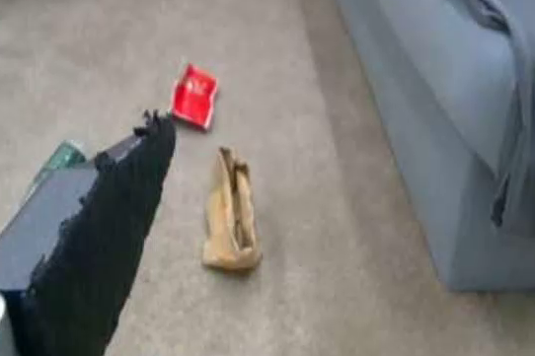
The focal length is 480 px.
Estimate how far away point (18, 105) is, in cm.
94.7
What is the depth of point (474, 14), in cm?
60.3
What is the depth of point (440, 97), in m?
0.66
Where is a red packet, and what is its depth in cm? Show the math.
Location: (193, 95)
Endpoints: (175, 87), (214, 104)
Size in pixels = sqrt((214 - 175)**2 + (104 - 87)**2) = 43 px
Physical size ~ 8.1 cm
Depth = focal length * physical size / size in pixels = 480 * 8.1 / 43 = 90.4 cm
